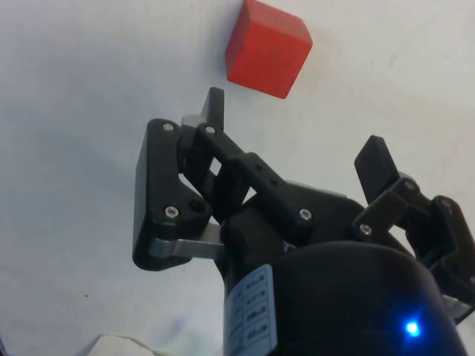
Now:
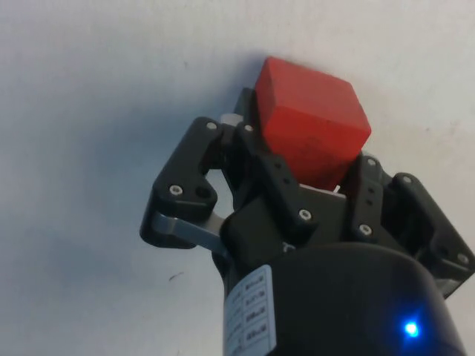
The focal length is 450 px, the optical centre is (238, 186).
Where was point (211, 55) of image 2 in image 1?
[209, 0]
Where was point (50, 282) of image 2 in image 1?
[83, 195]
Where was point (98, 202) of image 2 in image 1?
[123, 122]
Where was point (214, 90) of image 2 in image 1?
[211, 27]
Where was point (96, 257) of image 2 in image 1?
[120, 173]
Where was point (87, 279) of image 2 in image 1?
[112, 193]
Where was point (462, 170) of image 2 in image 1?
[403, 99]
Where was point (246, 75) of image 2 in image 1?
[235, 15]
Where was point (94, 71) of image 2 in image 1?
[125, 11]
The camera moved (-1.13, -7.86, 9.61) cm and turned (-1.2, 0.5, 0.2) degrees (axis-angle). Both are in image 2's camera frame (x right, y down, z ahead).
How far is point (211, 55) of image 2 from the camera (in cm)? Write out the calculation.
In image 1: (209, 0)
Lens distortion: small
Without the rotation = (209, 0) rotated by (1.2, -0.5, -0.2) degrees = (204, -11)
Disparity in y = -11 - 55 = -66 px
Pixels from centre = -11 - 186 = -197 px
Depth = (focal length · move down - pixels from centre · move ahead) / disparity = (450 · (-7.86) - (-197) · 9.61) / (-66) = (-3537 - (-1893.17)) / (-66) = -1643.83 / (-66) = 24.9 cm
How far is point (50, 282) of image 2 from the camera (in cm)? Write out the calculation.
In image 1: (83, 195)
Lens distortion: small
Without the rotation = (83, 195) rotated by (1.2, -0.5, -0.2) degrees = (79, 186)
Disparity in y = 186 - 282 = -96 px
Pixels from centre = 186 - 186 = 0 px
Depth = (focal length · move down - pixels from centre · move ahead) / disparity = (450 · (-7.86) - 0 · 9.61) / (-96) = (-3537 - 0) / (-96) = -3537 / (-96) = 36.8 cm
